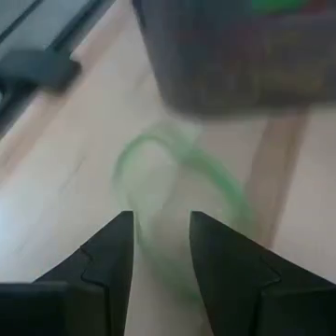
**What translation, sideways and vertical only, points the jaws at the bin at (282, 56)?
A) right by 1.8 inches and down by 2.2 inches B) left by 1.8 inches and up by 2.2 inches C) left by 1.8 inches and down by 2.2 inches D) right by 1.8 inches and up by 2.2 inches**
D)

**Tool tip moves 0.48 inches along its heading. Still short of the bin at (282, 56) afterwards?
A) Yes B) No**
A)

